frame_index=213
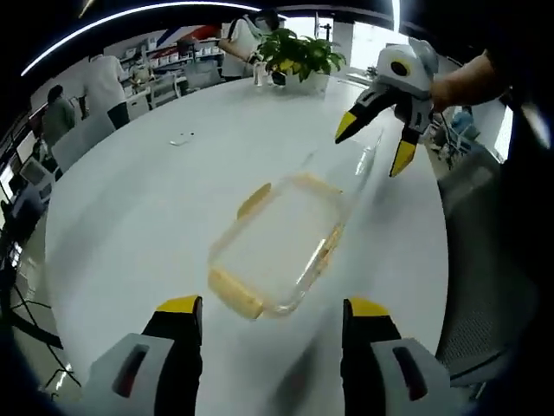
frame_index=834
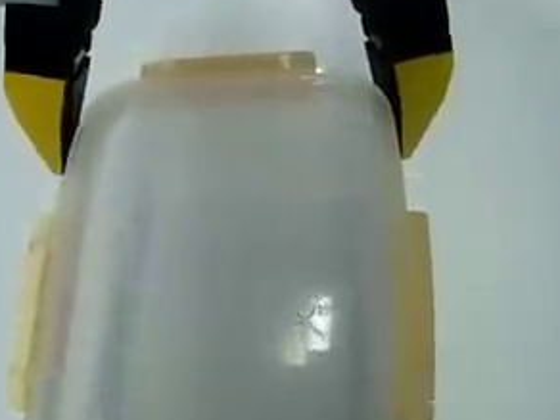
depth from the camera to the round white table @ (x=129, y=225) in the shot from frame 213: 8.6 inches
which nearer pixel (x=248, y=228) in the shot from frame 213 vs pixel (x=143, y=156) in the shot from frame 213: Pixel (x=248, y=228) in the shot from frame 213
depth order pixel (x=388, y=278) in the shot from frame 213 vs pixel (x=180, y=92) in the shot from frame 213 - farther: Pixel (x=180, y=92) in the shot from frame 213
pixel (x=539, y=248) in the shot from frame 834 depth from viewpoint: 7.0 inches
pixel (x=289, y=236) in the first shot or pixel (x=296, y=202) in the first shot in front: Pixel (x=289, y=236) in the first shot
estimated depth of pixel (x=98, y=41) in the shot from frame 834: 10.1 inches
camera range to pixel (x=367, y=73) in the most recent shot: 8.9 inches
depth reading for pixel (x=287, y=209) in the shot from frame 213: 9.5 inches
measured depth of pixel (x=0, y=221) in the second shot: 7.8 inches
